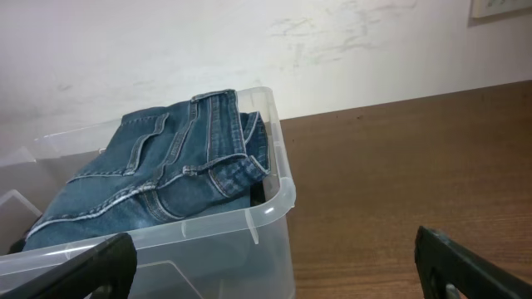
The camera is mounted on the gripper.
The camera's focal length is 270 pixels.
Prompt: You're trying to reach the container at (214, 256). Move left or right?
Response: left

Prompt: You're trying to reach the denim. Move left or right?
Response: left

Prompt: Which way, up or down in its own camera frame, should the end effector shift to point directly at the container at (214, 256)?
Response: down

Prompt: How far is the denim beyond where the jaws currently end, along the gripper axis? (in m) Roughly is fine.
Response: about 0.15 m

